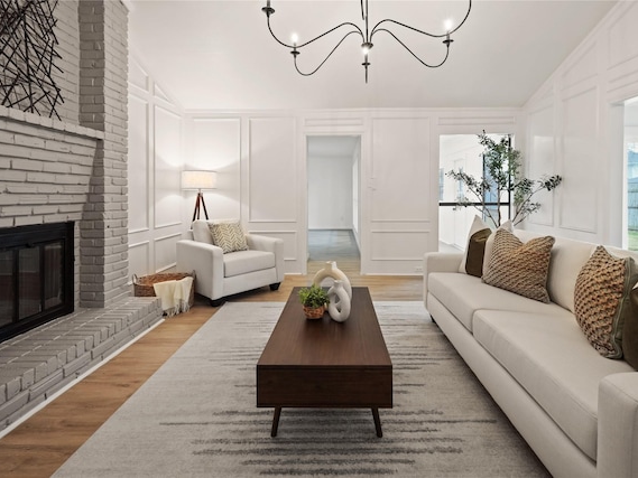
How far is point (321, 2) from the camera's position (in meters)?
4.06

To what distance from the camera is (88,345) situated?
105 inches

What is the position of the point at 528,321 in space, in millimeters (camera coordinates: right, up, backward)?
(1037, -410, -2159)

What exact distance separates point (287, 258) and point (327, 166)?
711cm

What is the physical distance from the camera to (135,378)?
102 inches

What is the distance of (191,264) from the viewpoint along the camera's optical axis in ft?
15.1

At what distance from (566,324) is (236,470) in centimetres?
168

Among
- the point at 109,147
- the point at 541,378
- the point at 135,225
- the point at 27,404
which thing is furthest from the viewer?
the point at 135,225

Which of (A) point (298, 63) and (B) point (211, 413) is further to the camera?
(A) point (298, 63)

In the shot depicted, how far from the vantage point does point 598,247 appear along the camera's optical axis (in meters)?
2.24

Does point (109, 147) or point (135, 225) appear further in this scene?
point (135, 225)

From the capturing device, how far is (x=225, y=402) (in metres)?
2.27

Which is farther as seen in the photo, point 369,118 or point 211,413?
point 369,118

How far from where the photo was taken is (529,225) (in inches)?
233

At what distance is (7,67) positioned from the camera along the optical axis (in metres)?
2.53

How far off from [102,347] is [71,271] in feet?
2.46

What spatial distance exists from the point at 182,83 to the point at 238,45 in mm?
1051

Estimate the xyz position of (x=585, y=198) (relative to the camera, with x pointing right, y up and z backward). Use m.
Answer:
(2.80, 0.42, -4.58)

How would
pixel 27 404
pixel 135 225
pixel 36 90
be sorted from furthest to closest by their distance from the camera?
pixel 135 225
pixel 36 90
pixel 27 404

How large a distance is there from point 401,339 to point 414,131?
3.62 metres

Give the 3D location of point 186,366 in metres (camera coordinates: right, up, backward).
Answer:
(-0.84, -0.81, -2.77)

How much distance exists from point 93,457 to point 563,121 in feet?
17.5

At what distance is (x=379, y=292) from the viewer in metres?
4.96
